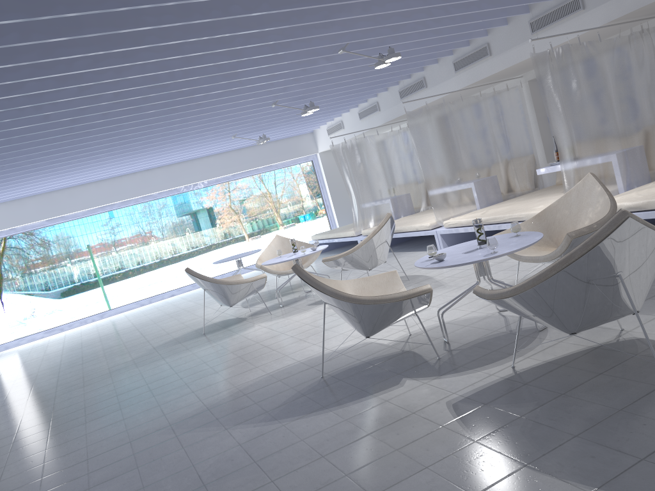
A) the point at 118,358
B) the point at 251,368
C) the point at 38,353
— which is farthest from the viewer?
the point at 38,353

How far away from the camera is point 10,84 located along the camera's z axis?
422 centimetres

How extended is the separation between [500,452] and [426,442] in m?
0.35

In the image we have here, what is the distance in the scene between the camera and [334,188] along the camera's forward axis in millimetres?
12249

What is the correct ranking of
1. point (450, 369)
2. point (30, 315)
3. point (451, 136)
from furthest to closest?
1. point (30, 315)
2. point (451, 136)
3. point (450, 369)

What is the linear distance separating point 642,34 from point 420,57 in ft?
8.50

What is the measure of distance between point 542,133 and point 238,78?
4519mm

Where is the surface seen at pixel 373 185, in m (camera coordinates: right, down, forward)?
(0.77, -1.01, 9.45)

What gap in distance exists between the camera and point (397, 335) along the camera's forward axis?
415cm

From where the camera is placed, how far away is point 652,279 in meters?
2.60

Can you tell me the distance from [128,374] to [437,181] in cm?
435

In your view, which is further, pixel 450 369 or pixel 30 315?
pixel 30 315

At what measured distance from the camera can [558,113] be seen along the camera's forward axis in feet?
17.1

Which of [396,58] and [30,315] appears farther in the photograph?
[30,315]

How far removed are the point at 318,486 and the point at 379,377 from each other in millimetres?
1135

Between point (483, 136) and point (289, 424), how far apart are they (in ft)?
18.6

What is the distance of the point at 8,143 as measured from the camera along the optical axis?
226 inches

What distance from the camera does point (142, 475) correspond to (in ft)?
9.54

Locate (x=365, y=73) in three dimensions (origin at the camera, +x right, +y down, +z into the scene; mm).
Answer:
(498, -2255, 7419)

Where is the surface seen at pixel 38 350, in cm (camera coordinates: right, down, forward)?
(-441, 160, 867)

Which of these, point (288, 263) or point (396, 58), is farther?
point (288, 263)

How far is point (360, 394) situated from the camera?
3.20 m

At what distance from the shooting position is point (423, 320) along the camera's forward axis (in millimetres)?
4349
